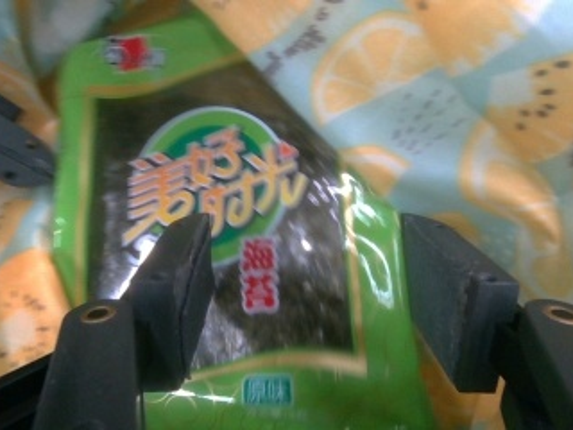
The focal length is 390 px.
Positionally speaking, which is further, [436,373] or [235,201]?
[235,201]

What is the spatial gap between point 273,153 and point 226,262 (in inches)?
1.44

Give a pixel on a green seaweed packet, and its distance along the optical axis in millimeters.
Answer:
(230, 267), 104 millimeters

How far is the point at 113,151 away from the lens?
0.419ft

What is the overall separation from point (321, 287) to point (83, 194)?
0.082m

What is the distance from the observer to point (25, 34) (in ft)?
0.437

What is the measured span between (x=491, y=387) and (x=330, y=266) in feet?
0.156

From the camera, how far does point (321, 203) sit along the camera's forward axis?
0.113 meters

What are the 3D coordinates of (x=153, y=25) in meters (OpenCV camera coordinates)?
(-0.047, -0.067, 0.135)

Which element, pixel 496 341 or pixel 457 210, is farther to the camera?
pixel 457 210

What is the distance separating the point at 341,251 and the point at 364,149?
0.098 feet

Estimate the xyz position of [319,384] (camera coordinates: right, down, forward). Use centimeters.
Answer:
(0.9, 4.5, 10.4)

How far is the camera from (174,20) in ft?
0.442

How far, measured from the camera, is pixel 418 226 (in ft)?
0.292

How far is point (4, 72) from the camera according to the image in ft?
0.434

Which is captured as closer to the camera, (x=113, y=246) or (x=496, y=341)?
(x=496, y=341)

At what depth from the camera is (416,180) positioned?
0.111m

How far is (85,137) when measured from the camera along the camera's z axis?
0.424 feet
